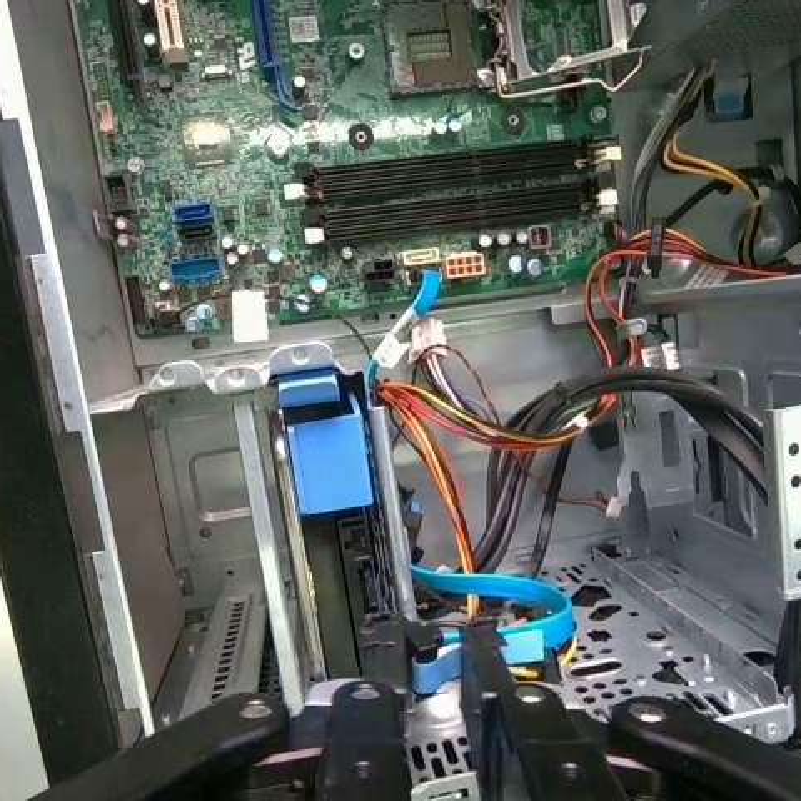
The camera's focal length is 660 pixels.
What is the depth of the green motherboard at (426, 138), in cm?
32.7
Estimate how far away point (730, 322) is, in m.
0.27
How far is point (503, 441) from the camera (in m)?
0.29
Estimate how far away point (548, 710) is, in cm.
10.9
